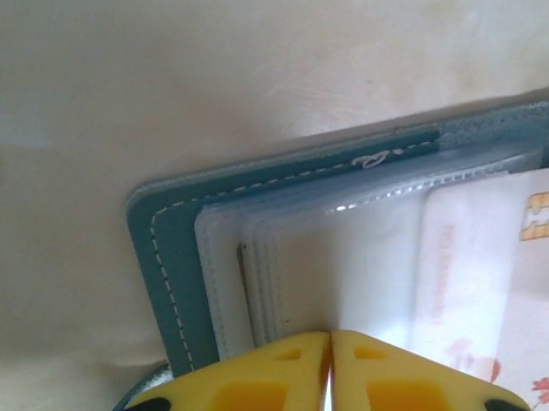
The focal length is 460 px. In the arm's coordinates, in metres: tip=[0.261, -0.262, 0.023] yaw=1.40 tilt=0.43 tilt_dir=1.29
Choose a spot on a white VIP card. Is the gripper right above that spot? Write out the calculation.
White VIP card: pixel (511, 243)
Spot straight below the gripper: (305, 314)
Offset right in the picture ≈ 0.042 m
Offset up in the picture ≈ 0.016 m
Picture right, in the arm's axes = (cos(yaw), sin(yaw)) = (cos(1.40), sin(1.40)) = (0.170, 0.985)
Picture up, in the arm's axes = (-sin(yaw), cos(yaw)) = (-0.985, 0.170)
Move = offset right × picture right + offset up × picture up = 0.042 × (0.170, 0.985) + 0.016 × (-0.985, 0.170) = (-0.009, 0.044) m
Goal = tip + move = (0.261, -0.262) + (-0.009, 0.044) = (0.252, -0.218) m
Distance to move = √((-0.009)² + 0.044²) = 0.045 m
Lined up (within 0.02 m)? 0.045 ≥ 0.02, so no
